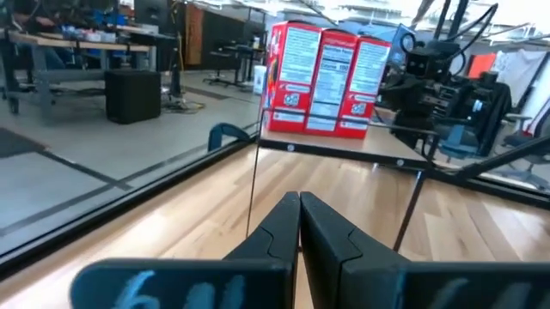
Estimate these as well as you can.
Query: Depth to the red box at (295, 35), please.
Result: approx. 29.5 centimeters
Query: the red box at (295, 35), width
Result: approx. 5.6 centimeters
